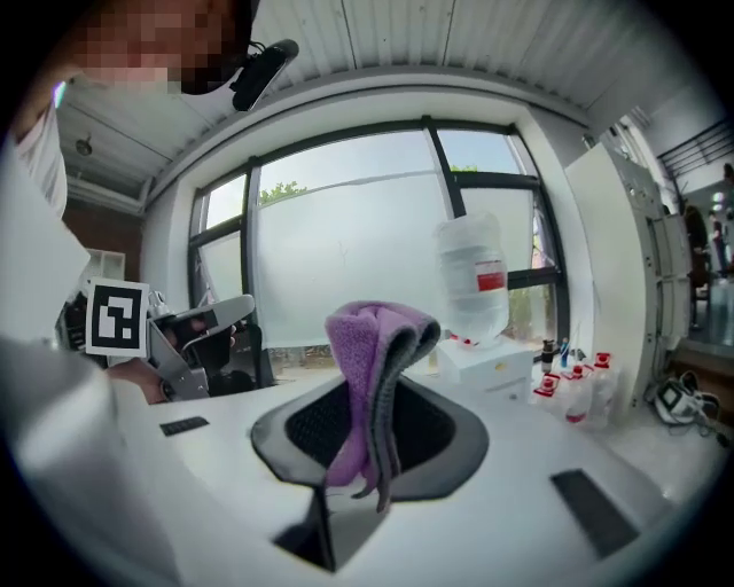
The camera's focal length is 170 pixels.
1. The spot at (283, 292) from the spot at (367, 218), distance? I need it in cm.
89.7
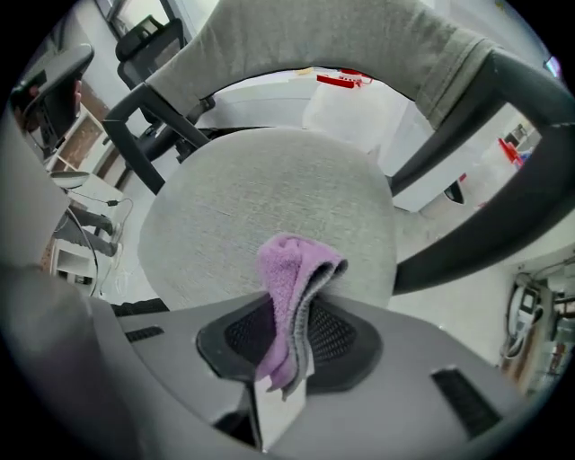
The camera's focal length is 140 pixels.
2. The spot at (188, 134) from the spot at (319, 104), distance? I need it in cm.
38.3
